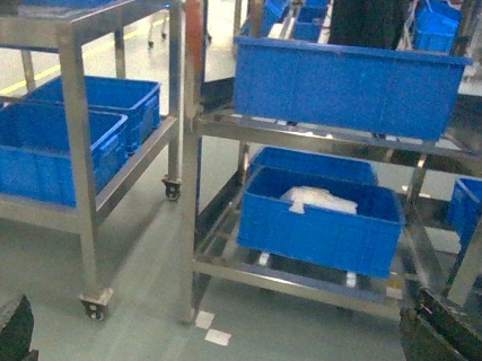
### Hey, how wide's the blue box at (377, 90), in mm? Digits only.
169

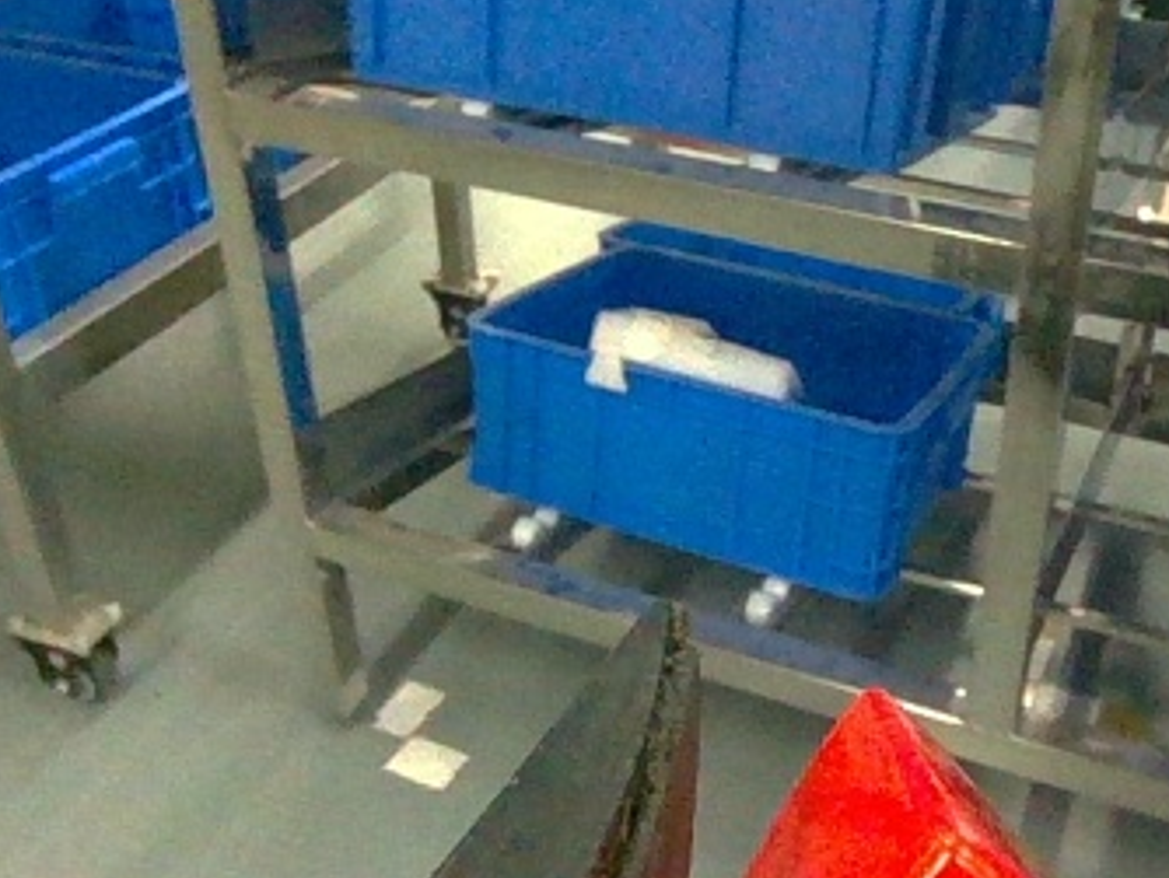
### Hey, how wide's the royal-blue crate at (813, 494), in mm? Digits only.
447

